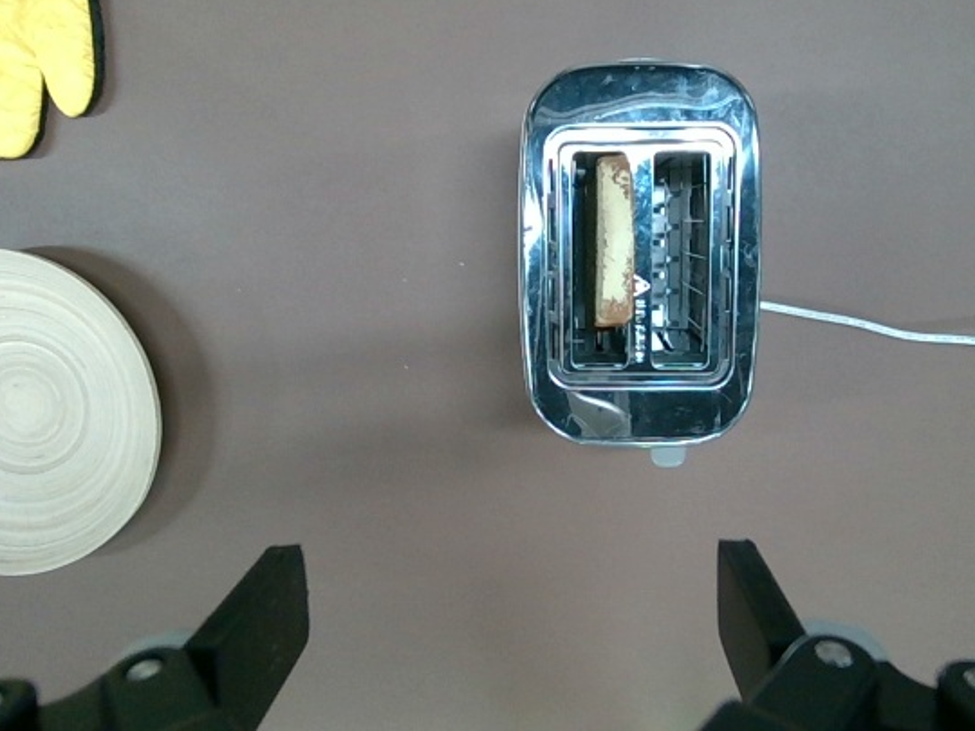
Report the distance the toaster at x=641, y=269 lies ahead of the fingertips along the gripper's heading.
about 292 mm
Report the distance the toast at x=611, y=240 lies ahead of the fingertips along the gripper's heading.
about 261 mm
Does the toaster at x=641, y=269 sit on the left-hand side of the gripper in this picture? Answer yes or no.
no
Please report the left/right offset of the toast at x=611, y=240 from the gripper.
right by 44 mm
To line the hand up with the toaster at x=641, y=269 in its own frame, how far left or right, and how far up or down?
right by 67 mm, then up by 46 mm
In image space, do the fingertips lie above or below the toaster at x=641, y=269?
below
